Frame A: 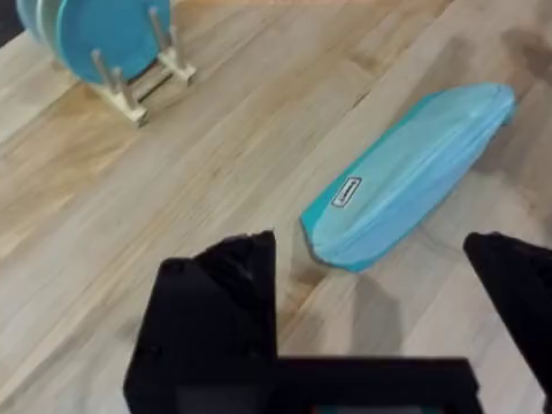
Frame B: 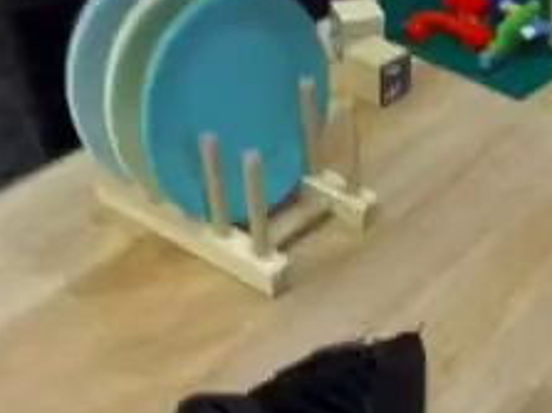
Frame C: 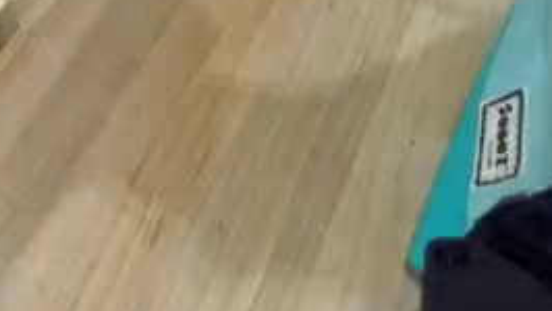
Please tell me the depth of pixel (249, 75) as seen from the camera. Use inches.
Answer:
In this image, the depth of pixel (249, 75) is roughly 11.9 in.
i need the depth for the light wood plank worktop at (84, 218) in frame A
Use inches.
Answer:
The light wood plank worktop at (84, 218) in frame A lies at roughly 15.3 in from the camera.
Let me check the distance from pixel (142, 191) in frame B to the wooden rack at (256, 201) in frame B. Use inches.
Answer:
A straight line from pixel (142, 191) in frame B to the wooden rack at (256, 201) in frame B would be 2.5 in long.
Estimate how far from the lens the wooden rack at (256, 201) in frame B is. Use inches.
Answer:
Looking through the camera, the wooden rack at (256, 201) in frame B is about 16.3 in away.
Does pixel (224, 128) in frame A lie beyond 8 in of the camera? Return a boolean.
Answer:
true
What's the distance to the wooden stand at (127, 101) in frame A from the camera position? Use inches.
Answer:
The distance between the lens and the wooden stand at (127, 101) in frame A is 15.5 in.
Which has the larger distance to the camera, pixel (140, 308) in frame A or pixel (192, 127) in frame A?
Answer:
For pixel (140, 308) in frame A versus pixel (192, 127) in frame A, the deeper object is pixel (192, 127) in frame A.
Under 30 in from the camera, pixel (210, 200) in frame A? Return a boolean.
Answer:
true
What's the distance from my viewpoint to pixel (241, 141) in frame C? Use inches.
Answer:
The distance from the camera to pixel (241, 141) in frame C is 11.3 in.
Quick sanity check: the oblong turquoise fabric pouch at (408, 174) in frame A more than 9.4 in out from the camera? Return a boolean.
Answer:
true
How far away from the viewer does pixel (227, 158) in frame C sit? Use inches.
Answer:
Along the camera's viewing axis, pixel (227, 158) in frame C is 11.2 in out.
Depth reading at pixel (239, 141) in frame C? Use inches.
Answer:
The range from the camera to pixel (239, 141) in frame C is 11.3 in.
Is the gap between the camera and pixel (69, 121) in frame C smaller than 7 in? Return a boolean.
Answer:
false
